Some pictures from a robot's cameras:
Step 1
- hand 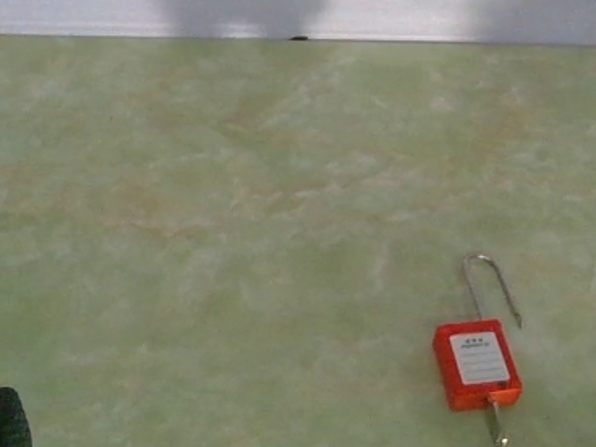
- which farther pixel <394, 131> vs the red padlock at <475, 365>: Pixel <394, 131>.
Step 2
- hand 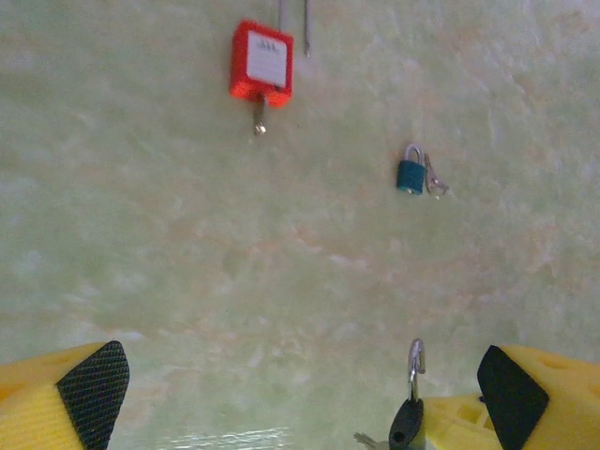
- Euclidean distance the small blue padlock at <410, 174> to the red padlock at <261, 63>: 15.2 centimeters.
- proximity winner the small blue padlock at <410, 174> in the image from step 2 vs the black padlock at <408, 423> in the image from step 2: The black padlock.
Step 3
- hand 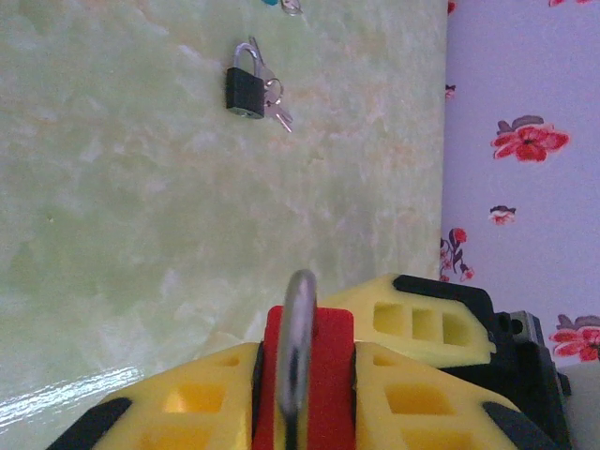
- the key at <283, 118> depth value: 30.8 centimeters.
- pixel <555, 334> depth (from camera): 62.6 centimeters.
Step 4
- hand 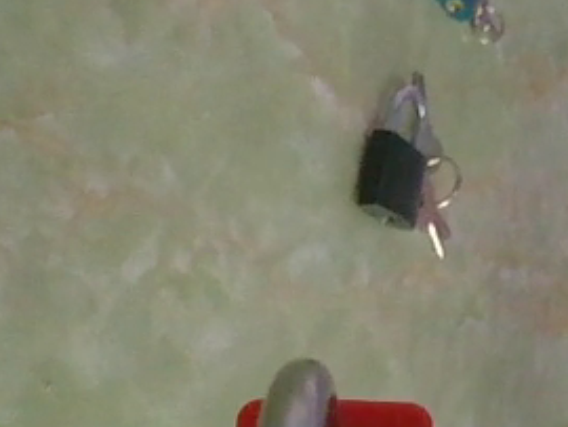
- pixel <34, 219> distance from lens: 18.8 centimeters.
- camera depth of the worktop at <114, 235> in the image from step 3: 19.6 centimeters.
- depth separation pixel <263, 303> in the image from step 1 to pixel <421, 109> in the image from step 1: 11.4 centimeters.
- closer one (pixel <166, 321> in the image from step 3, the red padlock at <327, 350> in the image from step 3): The red padlock at <327, 350> in the image from step 3.
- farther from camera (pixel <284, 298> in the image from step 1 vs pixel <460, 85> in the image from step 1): Pixel <460, 85> in the image from step 1.
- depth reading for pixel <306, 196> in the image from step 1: 46.2 centimeters.
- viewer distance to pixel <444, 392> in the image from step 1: 37.0 centimeters.
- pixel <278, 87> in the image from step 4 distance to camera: 25.4 centimeters.
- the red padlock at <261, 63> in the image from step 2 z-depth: 23.9 centimeters.
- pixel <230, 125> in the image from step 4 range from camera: 23.8 centimeters.
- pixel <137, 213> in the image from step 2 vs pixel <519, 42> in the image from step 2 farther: Pixel <519, 42> in the image from step 2.
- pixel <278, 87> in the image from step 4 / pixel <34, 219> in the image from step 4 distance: 9.4 centimeters.
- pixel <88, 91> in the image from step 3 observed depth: 18.4 centimeters.
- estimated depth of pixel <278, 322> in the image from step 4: 26.1 centimeters.
